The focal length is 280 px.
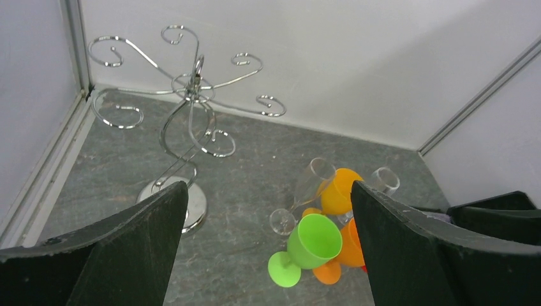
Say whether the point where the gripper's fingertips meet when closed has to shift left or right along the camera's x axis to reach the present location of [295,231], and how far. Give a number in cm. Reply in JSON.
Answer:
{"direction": "right", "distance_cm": 3.7}

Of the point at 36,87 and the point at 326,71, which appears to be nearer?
the point at 36,87

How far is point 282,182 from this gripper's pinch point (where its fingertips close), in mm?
593

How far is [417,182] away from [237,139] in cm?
64.0

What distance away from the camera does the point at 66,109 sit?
67.0 cm

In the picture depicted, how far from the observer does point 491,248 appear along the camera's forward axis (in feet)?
0.205

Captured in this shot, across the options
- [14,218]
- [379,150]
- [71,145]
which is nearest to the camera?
[14,218]

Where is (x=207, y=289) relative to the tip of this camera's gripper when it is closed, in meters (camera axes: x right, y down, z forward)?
(-0.122, 0.232, 0.355)

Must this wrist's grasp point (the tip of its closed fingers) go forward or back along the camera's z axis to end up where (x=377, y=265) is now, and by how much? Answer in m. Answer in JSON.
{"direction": "back", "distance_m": 0.036}

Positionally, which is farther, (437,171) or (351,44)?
(437,171)

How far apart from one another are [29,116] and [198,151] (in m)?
0.332

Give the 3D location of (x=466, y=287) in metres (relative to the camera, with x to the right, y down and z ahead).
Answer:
(0.044, 0.030, 0.062)

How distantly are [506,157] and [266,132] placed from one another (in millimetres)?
738

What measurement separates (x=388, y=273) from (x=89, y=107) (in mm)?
793

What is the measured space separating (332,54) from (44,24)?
65.2 centimetres

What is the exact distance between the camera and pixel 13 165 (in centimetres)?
50.5

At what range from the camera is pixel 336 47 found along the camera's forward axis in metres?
0.753

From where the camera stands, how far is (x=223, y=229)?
0.593 m

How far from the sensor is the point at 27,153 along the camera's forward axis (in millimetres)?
545

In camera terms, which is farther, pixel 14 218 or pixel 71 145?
pixel 71 145

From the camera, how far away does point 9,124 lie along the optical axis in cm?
47.5

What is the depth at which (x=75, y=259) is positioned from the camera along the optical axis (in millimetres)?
64

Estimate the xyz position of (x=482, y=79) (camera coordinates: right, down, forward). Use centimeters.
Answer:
(67.2, -24.1, 88.2)

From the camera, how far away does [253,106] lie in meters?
0.875

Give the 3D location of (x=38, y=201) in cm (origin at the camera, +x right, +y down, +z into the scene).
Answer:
(-44.4, 8.9, 51.3)

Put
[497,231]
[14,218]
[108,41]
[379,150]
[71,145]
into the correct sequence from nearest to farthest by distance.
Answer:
[14,218] < [71,145] < [108,41] < [497,231] < [379,150]

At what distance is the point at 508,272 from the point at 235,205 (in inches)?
24.13
